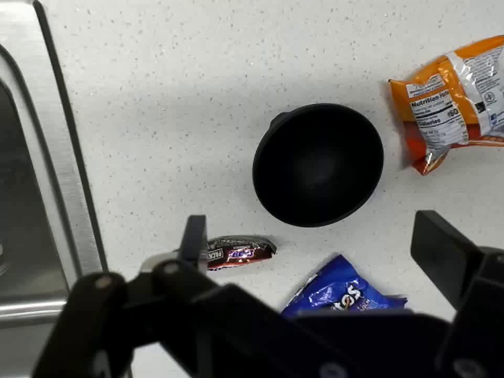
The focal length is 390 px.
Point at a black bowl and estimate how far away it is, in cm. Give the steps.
Pixel: (318, 165)
Opposite edges: (252, 165), (382, 165)
Size in pixels = 382 - 252 = 130 px
Real size ≈ 11.9 cm
Depth = focal length × real size / size in pixels = 390 × 11.9 / 130 = 35.7 cm
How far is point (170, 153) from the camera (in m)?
0.38
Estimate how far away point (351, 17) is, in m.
0.34
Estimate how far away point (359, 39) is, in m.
0.35
